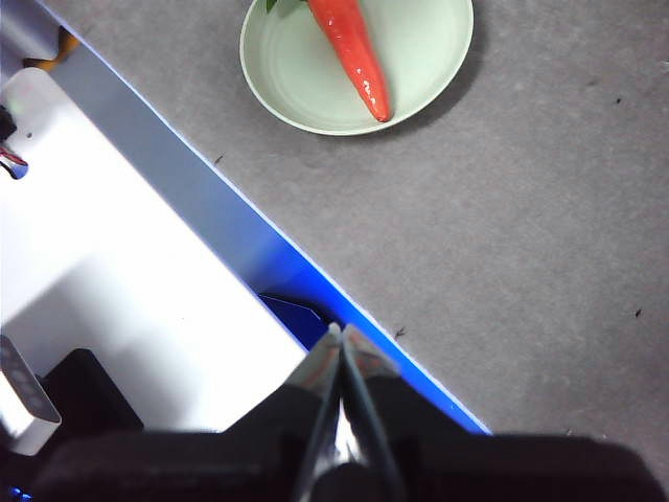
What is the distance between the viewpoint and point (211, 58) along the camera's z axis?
1.478 ft

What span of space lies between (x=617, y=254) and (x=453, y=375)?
14.5 cm

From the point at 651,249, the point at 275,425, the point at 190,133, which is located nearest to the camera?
the point at 275,425

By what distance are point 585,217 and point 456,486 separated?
1.120 feet

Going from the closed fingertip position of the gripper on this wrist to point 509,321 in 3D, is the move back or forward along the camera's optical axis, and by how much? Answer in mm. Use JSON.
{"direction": "forward", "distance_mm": 205}

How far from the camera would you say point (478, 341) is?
1.113ft

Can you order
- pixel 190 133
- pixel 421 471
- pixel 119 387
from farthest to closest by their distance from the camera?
pixel 190 133
pixel 119 387
pixel 421 471

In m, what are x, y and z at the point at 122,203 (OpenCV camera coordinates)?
(-0.195, -0.041, 0.419)

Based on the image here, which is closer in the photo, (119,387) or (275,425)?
(275,425)

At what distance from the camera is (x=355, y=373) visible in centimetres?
10.2

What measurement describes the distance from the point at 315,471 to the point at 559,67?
0.39 m

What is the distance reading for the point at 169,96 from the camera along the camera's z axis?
446 mm

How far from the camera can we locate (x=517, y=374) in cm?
32.9

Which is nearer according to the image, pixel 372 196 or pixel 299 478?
pixel 299 478

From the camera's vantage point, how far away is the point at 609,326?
325mm

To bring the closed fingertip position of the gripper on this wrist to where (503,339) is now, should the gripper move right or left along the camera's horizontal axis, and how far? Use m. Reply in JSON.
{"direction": "right", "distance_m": 0.114}

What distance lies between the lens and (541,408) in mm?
320

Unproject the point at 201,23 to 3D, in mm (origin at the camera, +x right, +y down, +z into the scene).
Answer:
(-139, -221, 464)

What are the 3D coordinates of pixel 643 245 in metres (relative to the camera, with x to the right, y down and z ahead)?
(0.213, -0.003, 0.335)

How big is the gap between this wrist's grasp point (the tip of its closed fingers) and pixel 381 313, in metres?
0.23

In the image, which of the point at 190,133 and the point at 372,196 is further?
the point at 190,133

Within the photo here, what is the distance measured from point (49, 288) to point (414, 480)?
43.4 centimetres

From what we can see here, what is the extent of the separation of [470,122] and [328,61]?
0.14m

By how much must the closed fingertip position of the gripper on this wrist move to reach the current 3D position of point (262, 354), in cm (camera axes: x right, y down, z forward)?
(-6.1, 5.4, 22.8)

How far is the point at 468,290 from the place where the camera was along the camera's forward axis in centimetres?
35.0

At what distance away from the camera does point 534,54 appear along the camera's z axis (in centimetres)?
39.0

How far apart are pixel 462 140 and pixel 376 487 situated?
34.7cm
